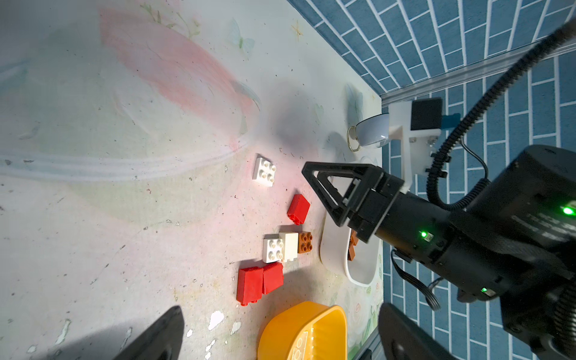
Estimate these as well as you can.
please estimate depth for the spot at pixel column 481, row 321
It's roughly 58.5 cm from the lens.

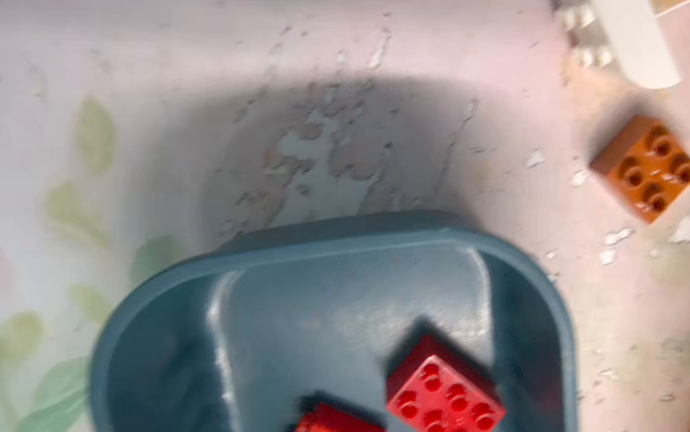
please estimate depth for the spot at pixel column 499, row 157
It's roughly 21.0 cm from the lens.

